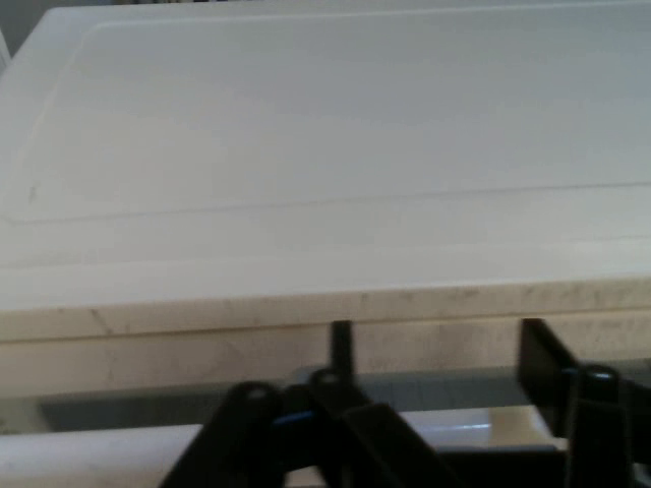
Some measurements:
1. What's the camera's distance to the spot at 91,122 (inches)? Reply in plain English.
The distance from the camera to the spot at 91,122 is 13.1 in.
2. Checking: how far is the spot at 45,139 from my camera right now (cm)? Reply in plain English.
In this image, the depth of the spot at 45,139 is roughly 32.0 cm.
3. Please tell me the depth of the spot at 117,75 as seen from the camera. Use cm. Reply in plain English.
The spot at 117,75 is at a depth of 37.5 cm.
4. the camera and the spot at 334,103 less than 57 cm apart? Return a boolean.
true
